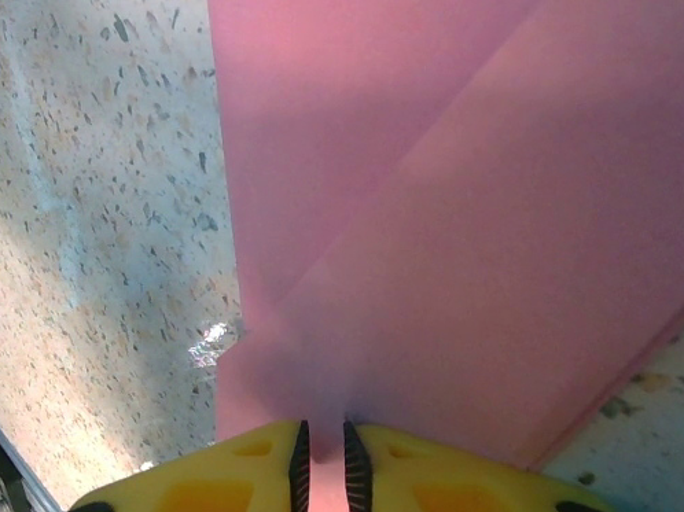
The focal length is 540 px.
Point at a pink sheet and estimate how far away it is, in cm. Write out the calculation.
Location: (574, 206)
Edge pixels: (435, 124), (661, 336)
Size in pixels = √((661 − 435)² + (336 − 124)²) = 310 px
Physical size ≈ 3.2 cm
Depth = focal length × physical size ÷ size in pixels = 540 × 3.2 ÷ 310 = 5.6 cm
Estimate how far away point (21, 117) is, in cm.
14.2
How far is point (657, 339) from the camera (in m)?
0.054
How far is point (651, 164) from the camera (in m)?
0.049
